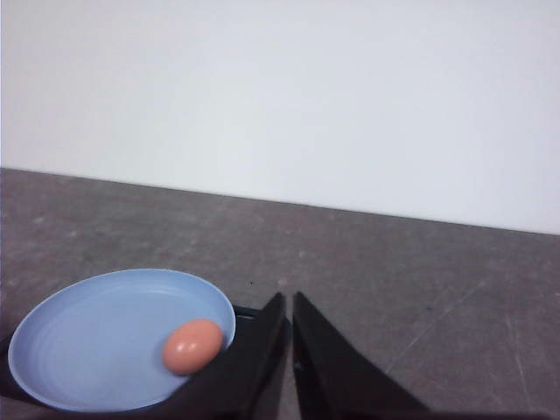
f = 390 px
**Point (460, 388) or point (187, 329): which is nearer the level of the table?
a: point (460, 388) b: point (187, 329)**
a

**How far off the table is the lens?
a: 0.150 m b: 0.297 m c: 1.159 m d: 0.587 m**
b

